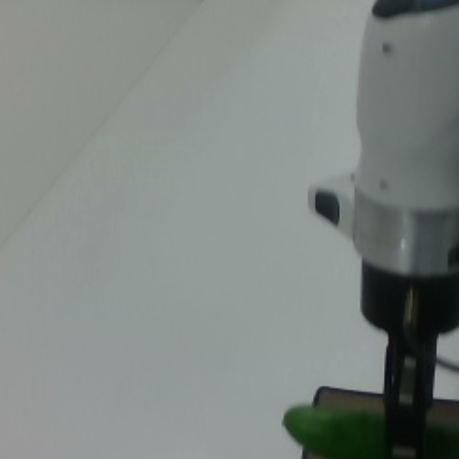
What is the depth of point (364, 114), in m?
0.710
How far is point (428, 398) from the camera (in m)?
0.801
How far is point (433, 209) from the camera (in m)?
0.711
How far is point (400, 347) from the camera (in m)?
0.773
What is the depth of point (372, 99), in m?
0.699
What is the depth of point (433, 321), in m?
0.761
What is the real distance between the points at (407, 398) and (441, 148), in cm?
17.5
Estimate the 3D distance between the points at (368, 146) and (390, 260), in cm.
7.6
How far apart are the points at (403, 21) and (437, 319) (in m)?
0.207
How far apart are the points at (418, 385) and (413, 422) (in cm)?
3.2
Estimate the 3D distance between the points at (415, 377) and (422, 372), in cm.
0.6
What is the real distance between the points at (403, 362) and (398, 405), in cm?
3.2
